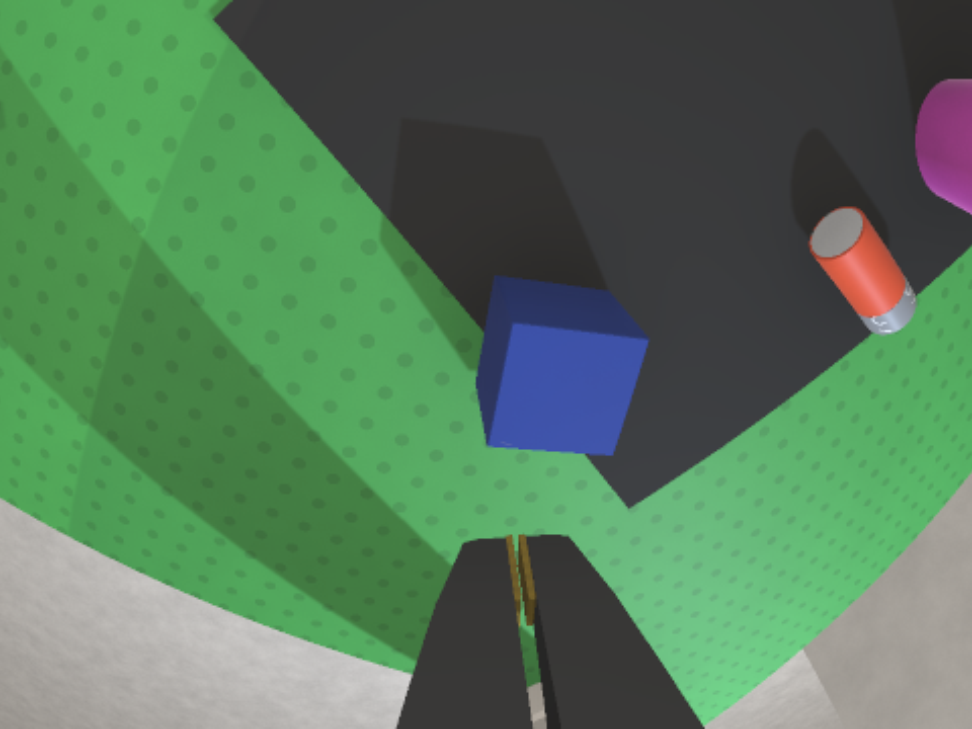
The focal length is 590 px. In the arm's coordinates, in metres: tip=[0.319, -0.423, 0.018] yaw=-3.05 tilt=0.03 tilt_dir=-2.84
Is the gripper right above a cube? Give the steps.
Cube: pixel (555, 367)
Spot straight below the gripper: (467, 315)
Gap right in the image: about 0.022 m
Gap up in the image: about 0.000 m
Image right, in the arm's axes = (cos(yaw), sin(yaw)) = (cos(-3.05), sin(-3.05)) = (-0.996, -0.091)
Image up, in the arm's axes = (-sin(yaw), cos(yaw)) = (0.091, -0.996)
Move = gap right * image right + gap up * image up = 0.022 * (-0.996, -0.091) + 0.000 * (0.091, -0.996) = (-0.022, -0.002) m
New position = tip + move = (0.319, -0.423) + (-0.022, -0.002) = (0.297, -0.425) m
Distance to move = sqrt((-0.022)^2 + (-0.002)^2) = 0.022 m
Lined up (within 0.02 m)? 0.022 >= 0.02, so no
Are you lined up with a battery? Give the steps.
Battery: pixel (863, 270)
Spot straight below the gripper: (467, 315)
Gap right in the image: about 0.143 m
Gap up in the image: about 0.023 m
Image right, in the arm's axes = (cos(yaw), sin(yaw)) = (cos(-3.05), sin(-3.05)) = (-0.996, -0.091)
Image up, in the arm's axes = (-sin(yaw), cos(yaw)) = (0.091, -0.996)
Move = gap right * image right + gap up * image up = 0.143 * (-0.996, -0.091) + 0.023 * (0.091, -0.996) = (-0.140, -0.036) m
New position = tip + move = (0.319, -0.423) + (-0.140, -0.036) = (0.179, -0.459) m
Distance to move = sqrt((-0.140)^2 + (-0.036)^2) = 0.145 m
Lined up (within 0.02 m)? 0.145 >= 0.02, so no
